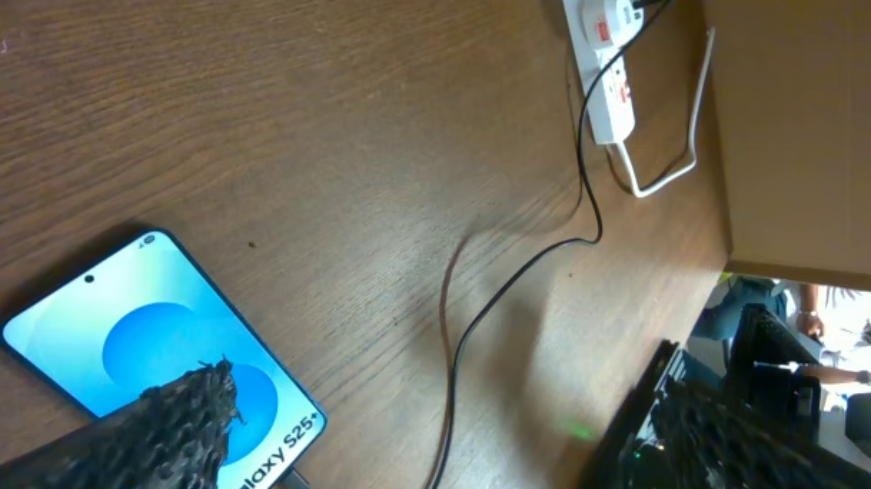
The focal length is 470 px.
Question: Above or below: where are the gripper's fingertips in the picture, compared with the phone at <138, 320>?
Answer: Below.

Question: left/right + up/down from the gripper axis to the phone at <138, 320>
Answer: Left by 15.0 centimetres and down by 6.1 centimetres.

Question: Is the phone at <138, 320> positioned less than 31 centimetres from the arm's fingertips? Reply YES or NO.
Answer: YES.

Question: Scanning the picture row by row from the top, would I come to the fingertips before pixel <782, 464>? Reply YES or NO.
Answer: YES.

